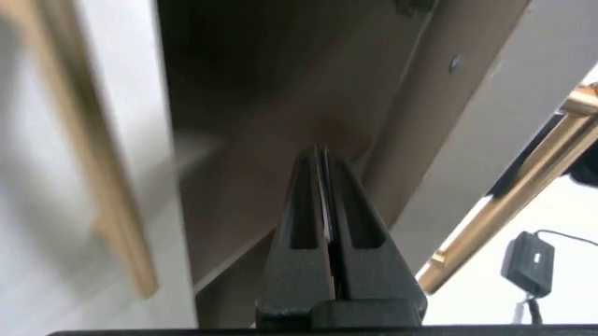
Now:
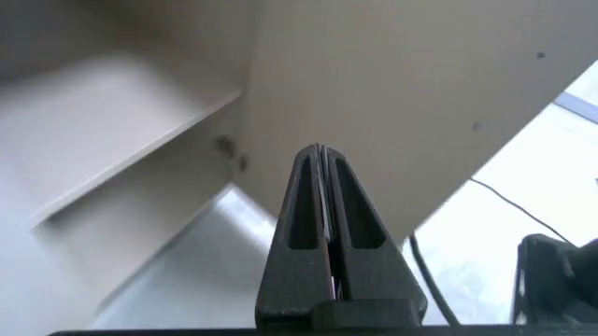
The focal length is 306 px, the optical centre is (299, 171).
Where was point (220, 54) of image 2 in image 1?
[349, 108]
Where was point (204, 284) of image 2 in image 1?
out of view
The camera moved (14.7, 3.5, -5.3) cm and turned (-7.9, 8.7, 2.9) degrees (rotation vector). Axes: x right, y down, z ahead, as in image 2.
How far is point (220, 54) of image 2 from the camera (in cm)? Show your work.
In image 1: (349, 108)
Lens distortion: small
Corrected for the turn = (349, 108) rotated by (7.9, -8.7, -2.9) degrees = (299, 62)
Parallax in x = 299 - 220 = 79 px
Pixels from centre = 299 - 299 = 0 px
Depth = (focal length * move right - pixels from centre * move ahead) / parallax = (306 * 14.7 - 0 * (-5.3)) / 79 = (4498.2 - 0) / 79 = 4498.2 / 79 = 56.9 cm
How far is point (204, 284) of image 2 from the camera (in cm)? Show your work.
In image 1: out of view, so can't triangulate
Depth ≈ 71.4 cm
